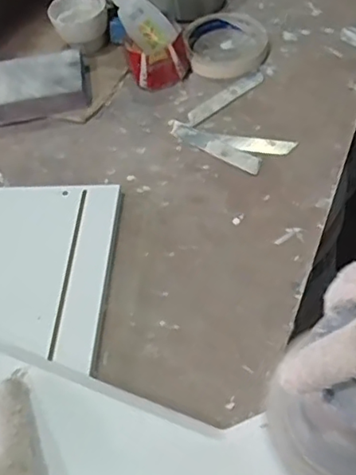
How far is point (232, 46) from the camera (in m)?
0.63
